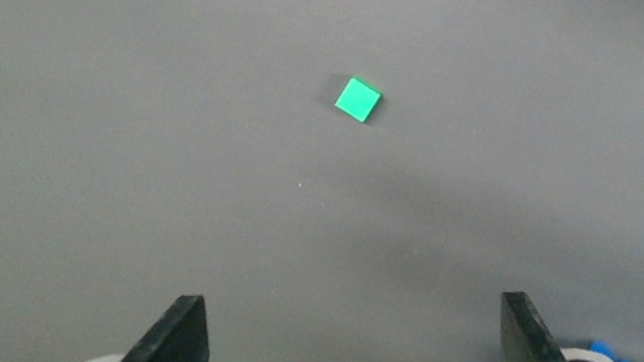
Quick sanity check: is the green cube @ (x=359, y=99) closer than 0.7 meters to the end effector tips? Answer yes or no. Yes.
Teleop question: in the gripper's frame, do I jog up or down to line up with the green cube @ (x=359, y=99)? Up.
